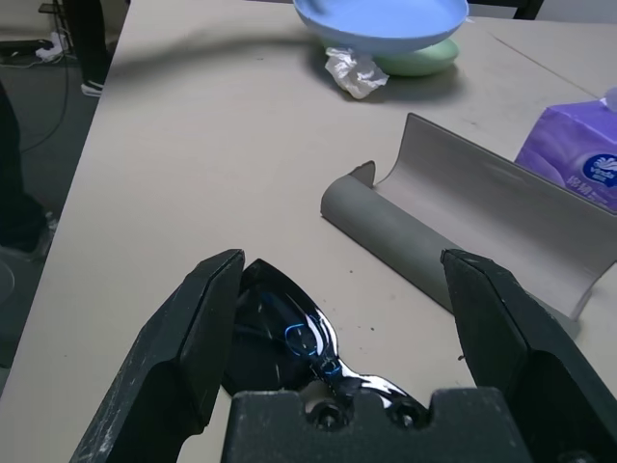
the point at (27, 69) farther than the point at (272, 111) by: 162.9 cm
farther of the point at (211, 45) and the point at (375, 149): the point at (211, 45)
camera distance difference the point at (189, 205) vs the point at (207, 390): 15.4 cm
distance the point at (211, 45) to the point at (272, 111): 17.3 cm
the point at (396, 175) camera depth: 29.4 cm
